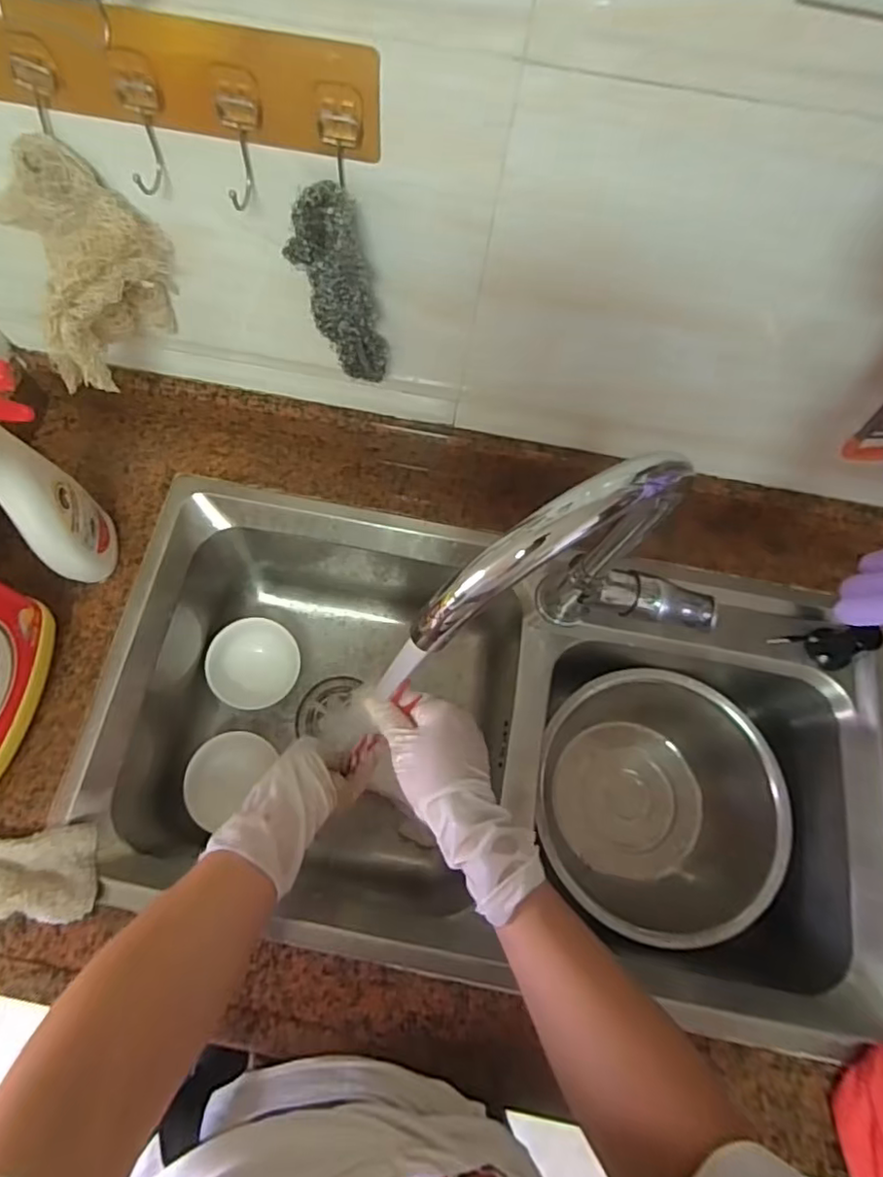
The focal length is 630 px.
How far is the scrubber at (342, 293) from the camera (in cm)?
46.3
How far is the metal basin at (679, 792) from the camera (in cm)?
69.7
